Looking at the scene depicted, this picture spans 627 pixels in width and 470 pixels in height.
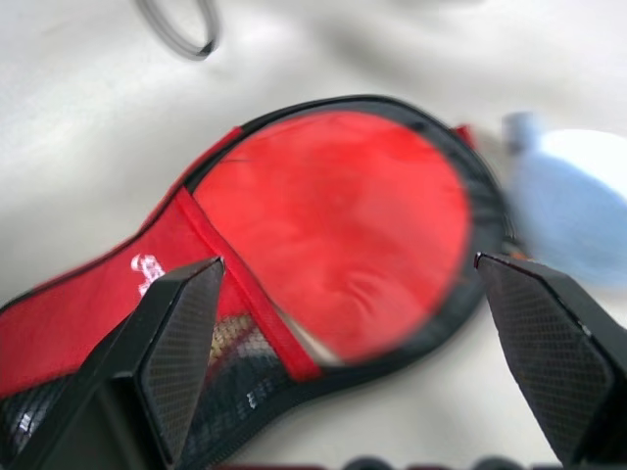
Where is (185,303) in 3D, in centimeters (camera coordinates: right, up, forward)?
(-2.4, -1.3, 7.6)

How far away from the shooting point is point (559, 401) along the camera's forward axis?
0.227ft

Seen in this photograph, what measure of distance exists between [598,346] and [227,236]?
162mm

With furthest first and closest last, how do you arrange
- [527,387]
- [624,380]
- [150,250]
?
[150,250] → [527,387] → [624,380]

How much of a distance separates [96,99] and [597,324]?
1.018 feet

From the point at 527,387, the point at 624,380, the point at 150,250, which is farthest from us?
the point at 150,250

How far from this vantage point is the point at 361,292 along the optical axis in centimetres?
18.2

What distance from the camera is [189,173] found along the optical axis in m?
0.215

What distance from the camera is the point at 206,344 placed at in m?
0.089

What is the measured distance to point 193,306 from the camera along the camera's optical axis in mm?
80

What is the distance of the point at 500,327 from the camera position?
0.307 feet

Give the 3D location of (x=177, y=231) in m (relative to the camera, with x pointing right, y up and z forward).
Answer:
(-0.064, 0.002, 0.191)

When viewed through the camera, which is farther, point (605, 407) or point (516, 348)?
point (516, 348)

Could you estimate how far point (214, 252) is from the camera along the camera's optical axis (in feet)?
0.609

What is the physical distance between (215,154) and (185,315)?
0.525 ft

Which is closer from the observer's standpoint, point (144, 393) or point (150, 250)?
point (144, 393)

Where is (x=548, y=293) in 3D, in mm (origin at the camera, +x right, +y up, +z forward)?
(46, -11, 73)

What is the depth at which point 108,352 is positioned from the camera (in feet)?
0.200

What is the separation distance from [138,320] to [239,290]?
111mm

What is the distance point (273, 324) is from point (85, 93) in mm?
228

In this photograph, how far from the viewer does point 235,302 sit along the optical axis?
0.574ft
